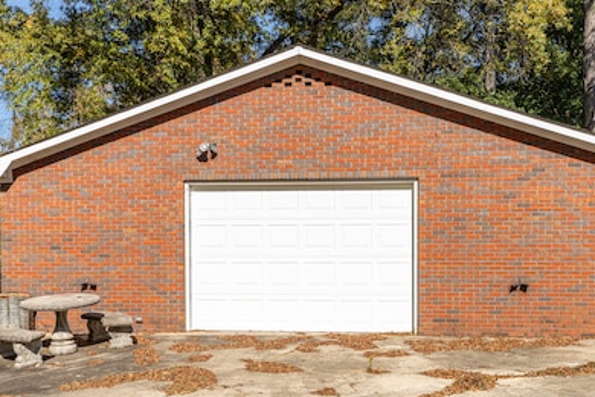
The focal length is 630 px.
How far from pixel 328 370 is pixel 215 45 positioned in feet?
43.8

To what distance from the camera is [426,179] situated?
9.91 m

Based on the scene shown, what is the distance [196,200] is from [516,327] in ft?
17.7

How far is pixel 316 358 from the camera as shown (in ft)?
26.6

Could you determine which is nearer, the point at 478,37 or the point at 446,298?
the point at 446,298

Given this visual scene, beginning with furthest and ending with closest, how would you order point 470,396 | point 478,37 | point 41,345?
point 478,37 > point 41,345 > point 470,396

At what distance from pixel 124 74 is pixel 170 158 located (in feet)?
29.5

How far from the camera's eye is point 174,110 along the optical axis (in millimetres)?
10213

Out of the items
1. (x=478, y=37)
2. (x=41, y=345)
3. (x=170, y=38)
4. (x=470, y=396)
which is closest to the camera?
(x=470, y=396)

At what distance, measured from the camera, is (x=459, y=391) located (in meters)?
6.37

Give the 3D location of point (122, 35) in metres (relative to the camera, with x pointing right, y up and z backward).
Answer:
(-4.86, 4.50, -17.68)

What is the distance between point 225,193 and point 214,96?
1546 millimetres

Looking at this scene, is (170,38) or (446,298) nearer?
(446,298)

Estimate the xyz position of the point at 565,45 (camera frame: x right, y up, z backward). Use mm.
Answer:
(11051, 6303, -26888)

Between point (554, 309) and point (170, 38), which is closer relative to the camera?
point (554, 309)

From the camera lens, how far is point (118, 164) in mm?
10131

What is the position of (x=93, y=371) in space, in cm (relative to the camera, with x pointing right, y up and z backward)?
(-246, -209, -742)

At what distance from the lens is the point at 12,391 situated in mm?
6563

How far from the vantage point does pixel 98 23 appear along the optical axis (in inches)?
702

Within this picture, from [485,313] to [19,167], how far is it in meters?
7.75

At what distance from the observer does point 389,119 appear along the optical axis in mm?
10021

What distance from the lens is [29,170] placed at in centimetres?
1013

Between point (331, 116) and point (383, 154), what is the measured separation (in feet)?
3.33
